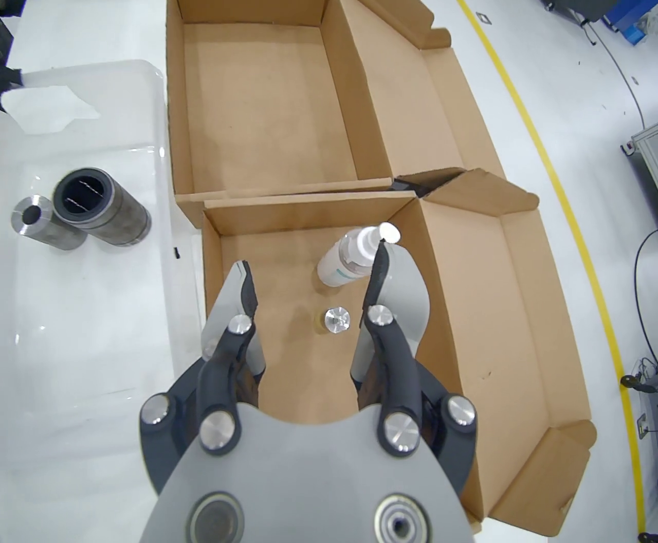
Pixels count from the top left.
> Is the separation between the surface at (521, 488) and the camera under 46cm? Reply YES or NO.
YES
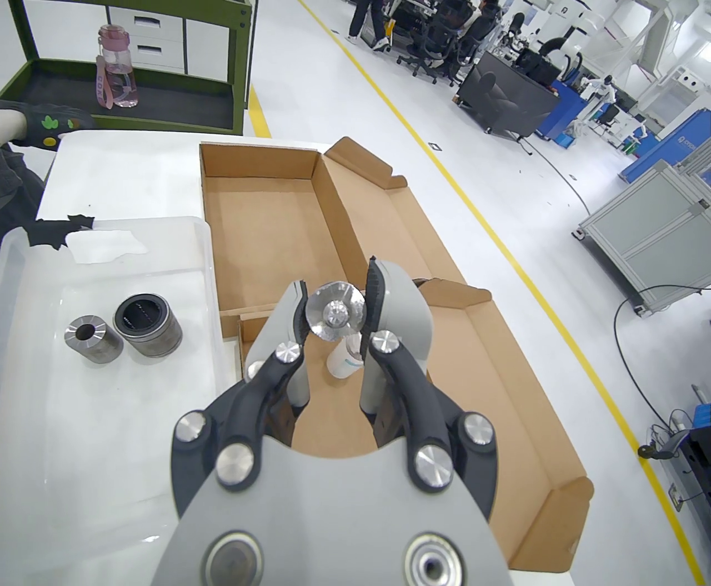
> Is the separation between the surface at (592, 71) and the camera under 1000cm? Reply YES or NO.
YES
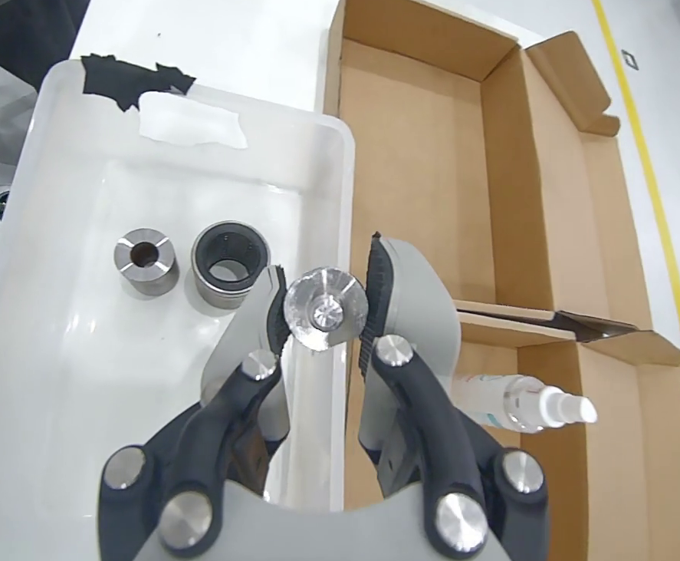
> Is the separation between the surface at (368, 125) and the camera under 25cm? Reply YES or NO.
NO
